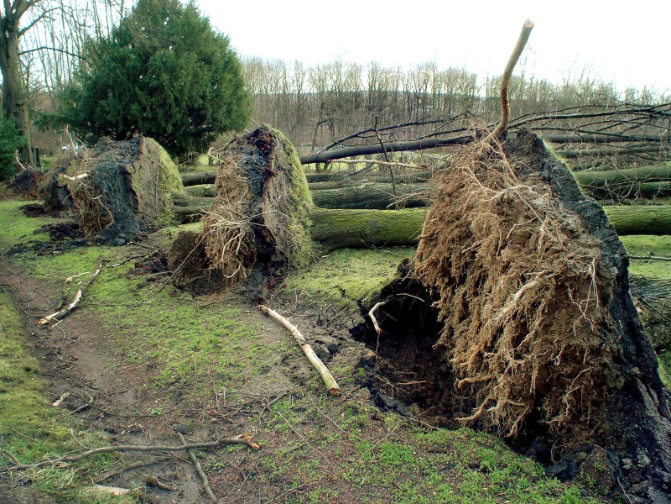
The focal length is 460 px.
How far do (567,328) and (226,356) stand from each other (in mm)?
3172

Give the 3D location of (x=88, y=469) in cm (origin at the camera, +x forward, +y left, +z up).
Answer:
(314, 167, -147)

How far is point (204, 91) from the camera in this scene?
16.9 meters

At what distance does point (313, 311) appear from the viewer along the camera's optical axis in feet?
18.1

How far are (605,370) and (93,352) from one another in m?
4.77

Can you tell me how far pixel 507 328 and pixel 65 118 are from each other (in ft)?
58.9

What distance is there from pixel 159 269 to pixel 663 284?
6588 millimetres

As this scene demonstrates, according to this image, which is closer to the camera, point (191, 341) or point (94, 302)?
point (191, 341)

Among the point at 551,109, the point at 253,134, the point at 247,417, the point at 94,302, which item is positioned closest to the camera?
the point at 247,417

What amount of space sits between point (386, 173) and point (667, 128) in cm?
585

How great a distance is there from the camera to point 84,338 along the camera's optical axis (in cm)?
532

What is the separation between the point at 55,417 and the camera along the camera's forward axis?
3.73 meters

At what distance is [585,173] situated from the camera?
31.3 ft

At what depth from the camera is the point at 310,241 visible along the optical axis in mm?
7449

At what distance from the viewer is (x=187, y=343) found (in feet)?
16.4

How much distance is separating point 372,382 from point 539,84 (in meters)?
15.3

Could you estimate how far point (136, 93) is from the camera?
16047mm

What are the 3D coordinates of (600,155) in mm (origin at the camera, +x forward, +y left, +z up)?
(10188, -5823, 2113)

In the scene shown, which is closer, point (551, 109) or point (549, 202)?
point (549, 202)

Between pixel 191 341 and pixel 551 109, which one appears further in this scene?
pixel 551 109

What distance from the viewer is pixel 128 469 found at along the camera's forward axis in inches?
126

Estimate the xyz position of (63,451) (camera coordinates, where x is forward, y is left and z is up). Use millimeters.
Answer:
(3291, 1935, -1416)

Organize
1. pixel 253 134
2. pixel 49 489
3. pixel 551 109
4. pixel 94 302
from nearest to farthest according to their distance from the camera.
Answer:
pixel 49 489
pixel 94 302
pixel 253 134
pixel 551 109
